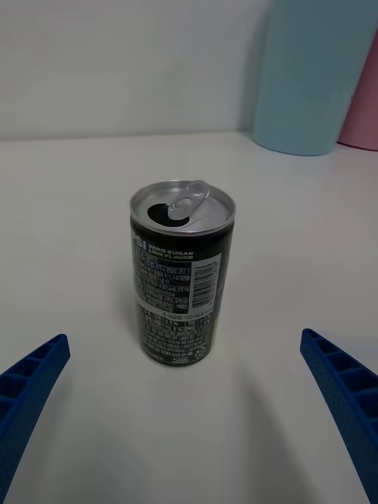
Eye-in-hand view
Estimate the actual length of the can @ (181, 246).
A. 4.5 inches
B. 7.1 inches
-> A.
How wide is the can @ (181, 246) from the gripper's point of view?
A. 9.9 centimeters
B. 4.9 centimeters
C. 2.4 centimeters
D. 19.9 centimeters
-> B.
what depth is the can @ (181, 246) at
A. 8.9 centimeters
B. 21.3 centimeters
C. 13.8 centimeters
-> C.
